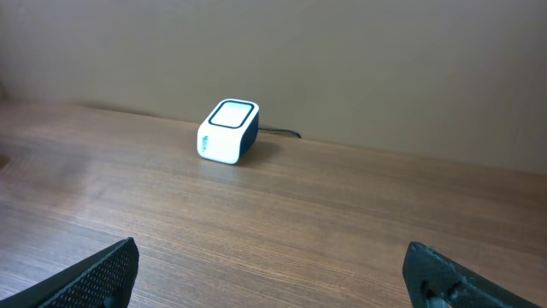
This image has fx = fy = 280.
[INFO] the white barcode scanner located at x=228, y=128 left/right of gripper: left
